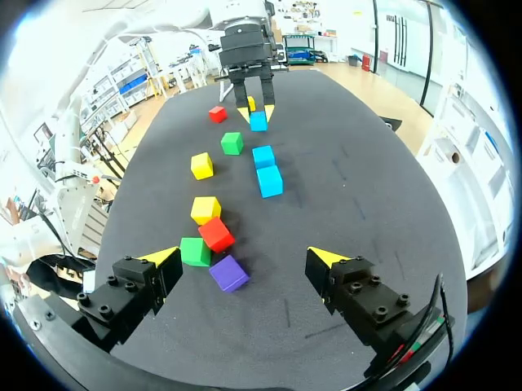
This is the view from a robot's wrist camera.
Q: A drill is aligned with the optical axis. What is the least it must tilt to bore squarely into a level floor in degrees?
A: 35
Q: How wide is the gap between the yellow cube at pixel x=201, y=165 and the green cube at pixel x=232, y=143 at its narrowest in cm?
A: 3
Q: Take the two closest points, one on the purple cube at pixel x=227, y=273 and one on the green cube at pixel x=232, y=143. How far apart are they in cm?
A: 19
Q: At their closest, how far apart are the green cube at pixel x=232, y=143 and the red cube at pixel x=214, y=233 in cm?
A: 14
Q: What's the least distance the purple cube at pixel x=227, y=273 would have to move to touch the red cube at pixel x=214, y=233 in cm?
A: 2
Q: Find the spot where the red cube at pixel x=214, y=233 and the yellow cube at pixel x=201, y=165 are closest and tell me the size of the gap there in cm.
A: 10
